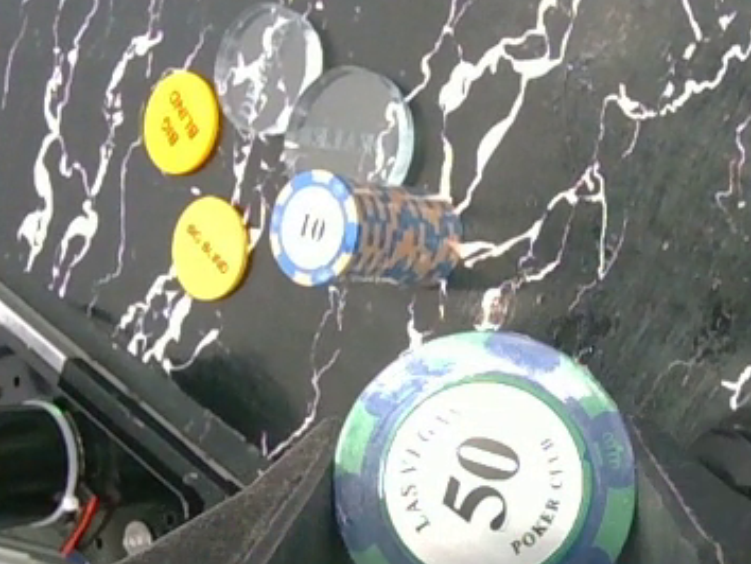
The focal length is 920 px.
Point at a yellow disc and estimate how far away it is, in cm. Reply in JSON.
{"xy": [208, 234], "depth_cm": 43.2}
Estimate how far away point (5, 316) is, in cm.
51.9
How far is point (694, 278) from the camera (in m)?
0.316
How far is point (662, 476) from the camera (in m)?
0.113
